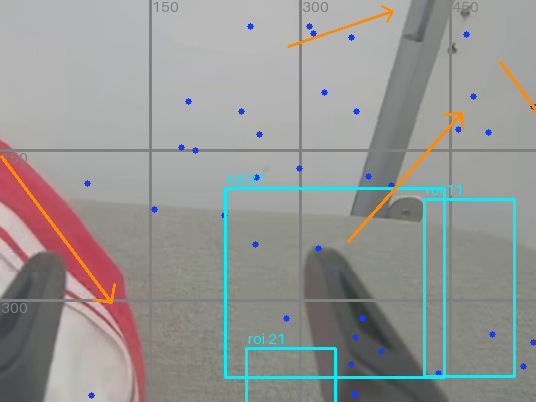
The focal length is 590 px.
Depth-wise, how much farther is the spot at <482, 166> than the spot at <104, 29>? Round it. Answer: Around 25 cm
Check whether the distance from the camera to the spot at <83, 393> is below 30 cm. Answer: Yes
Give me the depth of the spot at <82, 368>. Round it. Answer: Around 21 cm
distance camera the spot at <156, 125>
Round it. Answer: Around 58 cm
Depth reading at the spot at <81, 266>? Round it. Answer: Around 23 cm
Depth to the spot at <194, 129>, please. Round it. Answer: Around 59 cm
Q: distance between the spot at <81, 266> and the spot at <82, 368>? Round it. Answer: Around 4 cm
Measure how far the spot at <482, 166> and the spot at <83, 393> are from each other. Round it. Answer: Around 65 cm
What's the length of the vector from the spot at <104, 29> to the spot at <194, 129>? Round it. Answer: Around 13 cm
